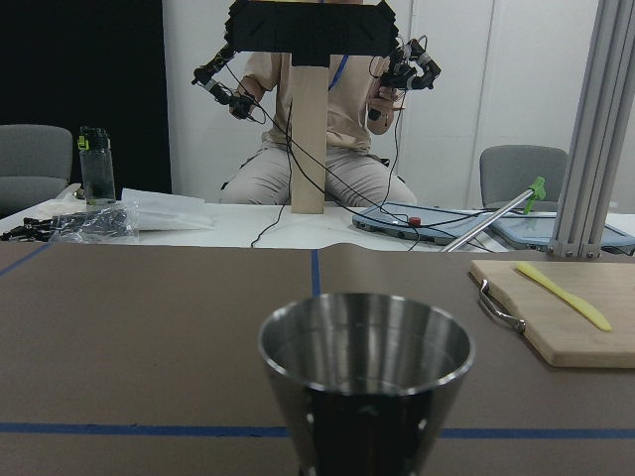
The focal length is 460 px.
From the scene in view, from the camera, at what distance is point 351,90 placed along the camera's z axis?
168.8 centimetres

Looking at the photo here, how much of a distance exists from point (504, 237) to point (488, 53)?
173.1 cm

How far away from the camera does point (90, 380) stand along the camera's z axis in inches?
15.00

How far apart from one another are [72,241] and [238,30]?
66.6cm

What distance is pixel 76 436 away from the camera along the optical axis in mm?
320

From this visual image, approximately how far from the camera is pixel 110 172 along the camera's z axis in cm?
113.2

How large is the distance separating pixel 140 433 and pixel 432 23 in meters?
2.542

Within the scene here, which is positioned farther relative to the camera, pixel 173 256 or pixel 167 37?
pixel 167 37

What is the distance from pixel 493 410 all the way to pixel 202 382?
235mm

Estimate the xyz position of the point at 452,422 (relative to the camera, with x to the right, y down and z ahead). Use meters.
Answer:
(0.101, 0.137, 0.345)

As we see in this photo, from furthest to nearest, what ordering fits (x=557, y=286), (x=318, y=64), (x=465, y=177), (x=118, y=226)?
(x=465, y=177) → (x=318, y=64) → (x=118, y=226) → (x=557, y=286)

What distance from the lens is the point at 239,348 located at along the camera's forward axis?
1.430 ft

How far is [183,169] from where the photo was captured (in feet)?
8.386

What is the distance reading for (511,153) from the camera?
79.56 inches

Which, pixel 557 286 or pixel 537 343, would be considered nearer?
pixel 537 343

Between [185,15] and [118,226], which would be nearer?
[118,226]

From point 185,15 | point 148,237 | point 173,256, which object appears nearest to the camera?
point 173,256

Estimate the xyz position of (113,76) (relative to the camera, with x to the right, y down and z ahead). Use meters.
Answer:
(-1.012, -0.812, 2.281)

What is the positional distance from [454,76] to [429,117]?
24.7 cm

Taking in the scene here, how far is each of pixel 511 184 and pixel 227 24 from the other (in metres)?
1.437

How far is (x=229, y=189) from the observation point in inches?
58.42

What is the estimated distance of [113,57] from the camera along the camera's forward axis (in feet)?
7.404

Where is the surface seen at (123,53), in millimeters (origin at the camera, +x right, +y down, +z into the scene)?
(-953, -920, 2256)
